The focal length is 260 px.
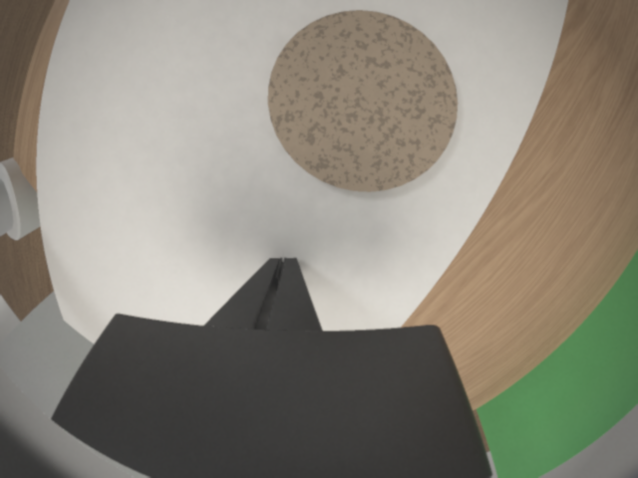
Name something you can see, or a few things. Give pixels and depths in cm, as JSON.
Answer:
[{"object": "coaster", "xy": [362, 101], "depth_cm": 10.3}]

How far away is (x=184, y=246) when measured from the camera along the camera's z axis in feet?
0.48

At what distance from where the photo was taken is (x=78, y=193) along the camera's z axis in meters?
0.13

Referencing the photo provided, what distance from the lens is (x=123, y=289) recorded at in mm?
167

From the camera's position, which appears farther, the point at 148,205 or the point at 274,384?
the point at 148,205

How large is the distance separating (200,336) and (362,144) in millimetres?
102

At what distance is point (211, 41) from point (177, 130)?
0.168ft

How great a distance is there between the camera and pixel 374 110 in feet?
0.34

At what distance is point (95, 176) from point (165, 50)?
0.10 m

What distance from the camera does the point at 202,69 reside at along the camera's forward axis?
10.1 centimetres

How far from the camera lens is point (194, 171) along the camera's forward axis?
0.409ft

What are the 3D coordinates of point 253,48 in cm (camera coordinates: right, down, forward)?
(-3.1, -9.2, 9.7)

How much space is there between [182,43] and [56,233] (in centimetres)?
20.8

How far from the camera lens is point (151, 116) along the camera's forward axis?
111 mm

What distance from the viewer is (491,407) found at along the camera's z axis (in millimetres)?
334

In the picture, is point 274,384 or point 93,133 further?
point 93,133

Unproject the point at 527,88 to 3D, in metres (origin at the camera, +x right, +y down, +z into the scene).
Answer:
(0.116, -0.084, 0.091)

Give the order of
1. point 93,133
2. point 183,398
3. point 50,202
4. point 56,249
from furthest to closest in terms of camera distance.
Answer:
point 56,249 > point 50,202 > point 93,133 > point 183,398
